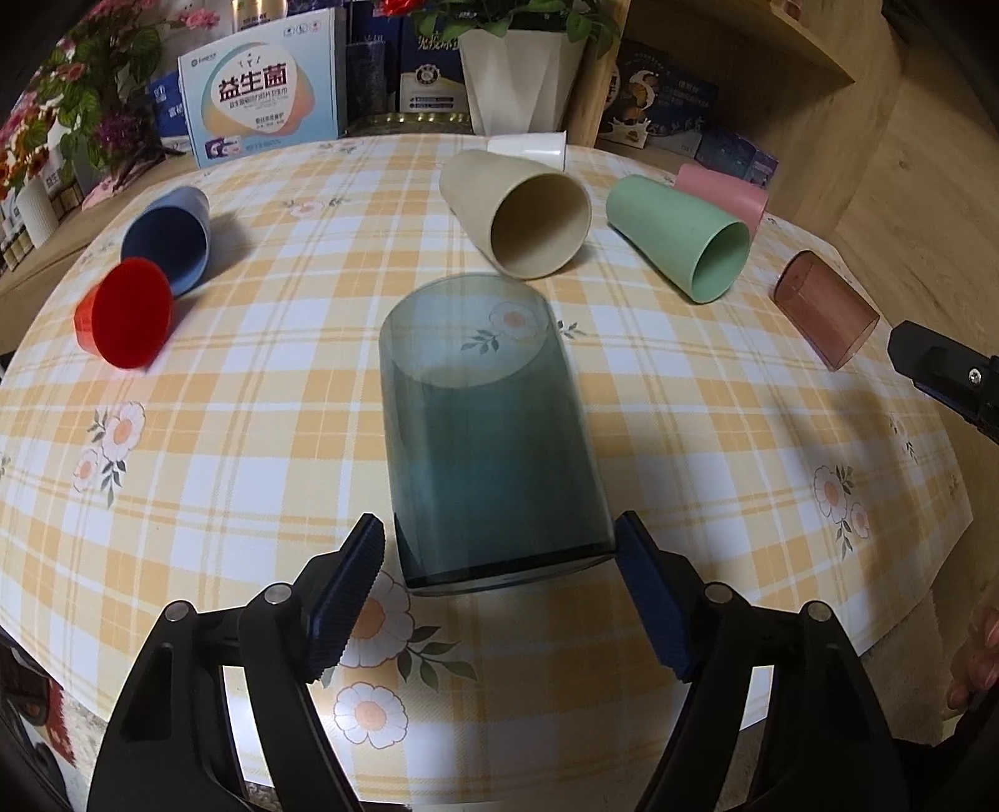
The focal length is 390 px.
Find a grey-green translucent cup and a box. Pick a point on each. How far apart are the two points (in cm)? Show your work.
Grey-green translucent cup: at (497, 491), depth ≈ 9.1 cm
Box: at (660, 105), depth ≈ 53.8 cm
Difference across the image ≈ 72.8 cm
Depth difference = 53.8 − 9.1 = 44.7 cm
Distance = √(difference across the image² + depth difference²) = √(72.8² + 44.7²) = 85.4 cm
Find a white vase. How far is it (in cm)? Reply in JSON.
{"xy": [504, 85], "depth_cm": 35.3}
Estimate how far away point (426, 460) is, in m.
0.099
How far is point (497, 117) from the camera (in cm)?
40.2
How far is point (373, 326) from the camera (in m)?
0.195
